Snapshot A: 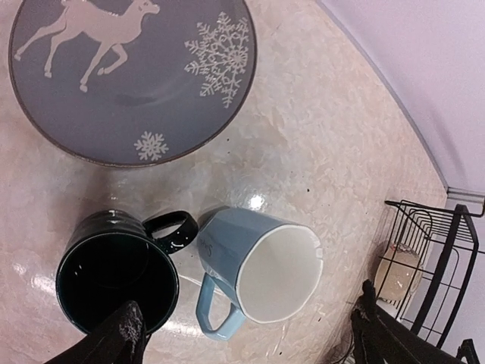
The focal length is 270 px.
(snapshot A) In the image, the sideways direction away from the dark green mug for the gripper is right.
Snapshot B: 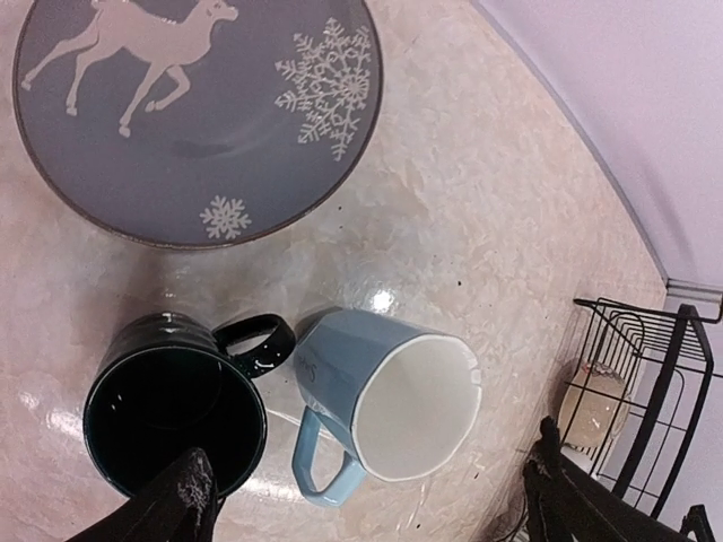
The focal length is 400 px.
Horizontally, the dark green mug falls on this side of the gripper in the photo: left
